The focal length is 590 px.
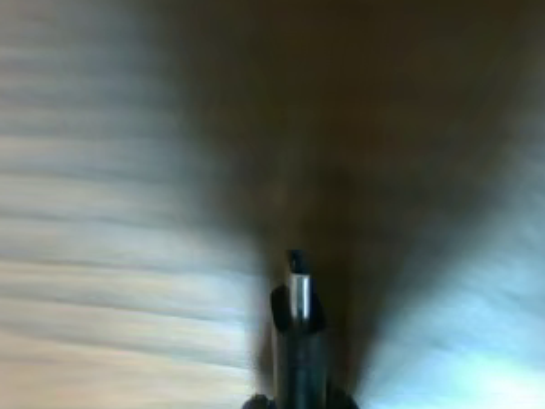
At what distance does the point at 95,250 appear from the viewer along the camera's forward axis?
0.277 ft

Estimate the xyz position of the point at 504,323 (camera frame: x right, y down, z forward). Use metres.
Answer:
(0.031, 0.016, 0.076)

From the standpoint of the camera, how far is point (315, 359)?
82mm

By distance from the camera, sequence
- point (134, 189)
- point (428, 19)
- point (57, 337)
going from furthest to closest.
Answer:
point (57, 337)
point (134, 189)
point (428, 19)

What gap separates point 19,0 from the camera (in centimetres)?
6.4

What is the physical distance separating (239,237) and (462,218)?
2.8 centimetres

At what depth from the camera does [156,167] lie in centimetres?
7.3

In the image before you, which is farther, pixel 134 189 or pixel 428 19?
pixel 134 189

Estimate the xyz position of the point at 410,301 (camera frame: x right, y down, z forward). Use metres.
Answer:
(0.018, 0.013, 0.078)

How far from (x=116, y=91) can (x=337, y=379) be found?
0.178ft

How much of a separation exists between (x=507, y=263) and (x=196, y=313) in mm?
45

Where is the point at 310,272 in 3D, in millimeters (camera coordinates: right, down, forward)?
(5, 9, 78)

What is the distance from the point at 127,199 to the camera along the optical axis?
0.077 meters

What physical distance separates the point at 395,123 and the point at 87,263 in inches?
1.95

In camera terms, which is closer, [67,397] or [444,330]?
[444,330]

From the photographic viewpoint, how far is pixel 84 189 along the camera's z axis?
7.8cm

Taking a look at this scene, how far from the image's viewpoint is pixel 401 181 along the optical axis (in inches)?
2.64

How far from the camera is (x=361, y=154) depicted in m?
0.066

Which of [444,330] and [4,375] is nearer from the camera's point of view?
[444,330]

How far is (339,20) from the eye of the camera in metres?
0.058

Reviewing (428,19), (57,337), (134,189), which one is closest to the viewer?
(428,19)

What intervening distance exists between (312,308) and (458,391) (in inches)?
1.04
